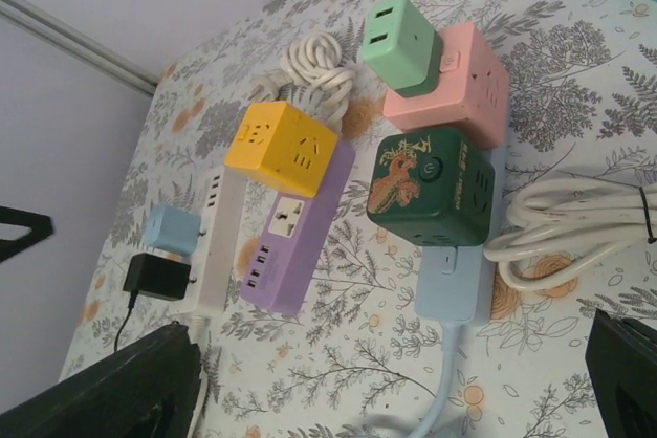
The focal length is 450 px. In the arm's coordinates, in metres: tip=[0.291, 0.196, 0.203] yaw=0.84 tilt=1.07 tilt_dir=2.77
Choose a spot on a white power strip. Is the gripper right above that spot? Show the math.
White power strip: pixel (222, 185)
Where the gripper would land: (605, 407)
Error right in the image ≈ -0.328 m
Error up in the image ≈ 0.223 m
Image right, in the arm's axes = (cos(yaw), sin(yaw)) = (cos(0.84), sin(0.84)) = (0.667, 0.745)
Image up, in the arm's axes = (-sin(yaw), cos(yaw)) = (-0.745, 0.667)
Move = error right × image right + error up × image up = -0.328 × (0.667, 0.745) + 0.223 × (-0.745, 0.667) = (-0.385, -0.096) m
Target = tip + move = (0.291, 0.196) + (-0.385, -0.096) = (-0.094, 0.100) m
Length of the move = √((-0.385)² + (-0.096)²) = 0.397 m
Lined up (within 0.02 m)? 0.397 ≥ 0.02, so no
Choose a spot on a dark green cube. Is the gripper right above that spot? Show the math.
Dark green cube: pixel (429, 202)
Where the gripper would land: (605, 407)
Error right in the image ≈ -0.051 m
Error up in the image ≈ 0.097 m
Image right, in the arm's axes = (cos(yaw), sin(yaw)) = (cos(0.84), sin(0.84)) = (0.667, 0.745)
Image up, in the arm's axes = (-sin(yaw), cos(yaw)) = (-0.745, 0.667)
Move = error right × image right + error up × image up = -0.051 × (0.667, 0.745) + 0.097 × (-0.745, 0.667) = (-0.106, 0.027) m
Target = tip + move = (0.291, 0.196) + (-0.106, 0.027) = (0.185, 0.223) m
Length of the move = √((-0.106)² + 0.027²) = 0.109 m
Lined up (within 0.02 m)? 0.109 ≥ 0.02, so no
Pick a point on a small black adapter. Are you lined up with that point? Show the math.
Small black adapter: pixel (157, 278)
Where the gripper would land: (605, 407)
Error right in the image ≈ -0.359 m
Error up in the image ≈ 0.119 m
Image right, in the arm's axes = (cos(yaw), sin(yaw)) = (cos(0.84), sin(0.84)) = (0.667, 0.745)
Image up, in the arm's axes = (-sin(yaw), cos(yaw)) = (-0.745, 0.667)
Move = error right × image right + error up × image up = -0.359 × (0.667, 0.745) + 0.119 × (-0.745, 0.667) = (-0.328, -0.188) m
Target = tip + move = (0.291, 0.196) + (-0.328, -0.188) = (-0.037, 0.008) m
Length of the move = √((-0.328)² + (-0.188)²) = 0.378 m
Lined up (within 0.02 m)? 0.378 ≥ 0.02, so no
